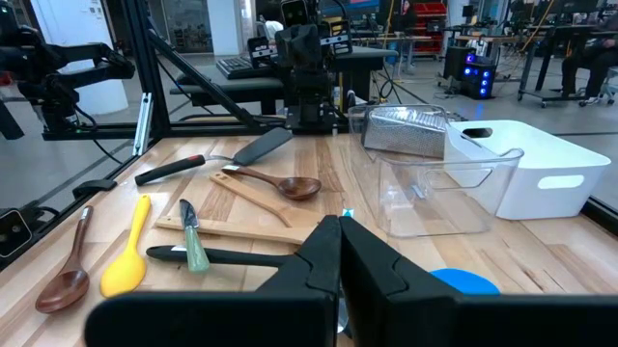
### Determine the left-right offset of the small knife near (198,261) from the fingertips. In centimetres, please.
Best guess: 12.2 cm left.

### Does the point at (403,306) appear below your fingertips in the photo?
Yes.

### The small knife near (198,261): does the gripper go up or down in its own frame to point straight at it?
You'd move down.

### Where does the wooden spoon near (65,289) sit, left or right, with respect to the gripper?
For the wooden spoon near (65,289), it's left.

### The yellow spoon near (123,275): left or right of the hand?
Left for the yellow spoon near (123,275).

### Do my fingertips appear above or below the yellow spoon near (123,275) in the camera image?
In the camera image, the fingertips are above the yellow spoon near (123,275).

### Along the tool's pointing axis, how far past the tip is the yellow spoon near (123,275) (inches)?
Looks like 6.9 in.

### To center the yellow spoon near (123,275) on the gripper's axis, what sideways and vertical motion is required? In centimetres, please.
Shift 20.9 cm left and 16.0 cm down.

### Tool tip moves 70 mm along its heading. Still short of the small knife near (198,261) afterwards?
yes

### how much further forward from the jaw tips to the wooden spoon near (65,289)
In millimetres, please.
152 mm from the fingertips.

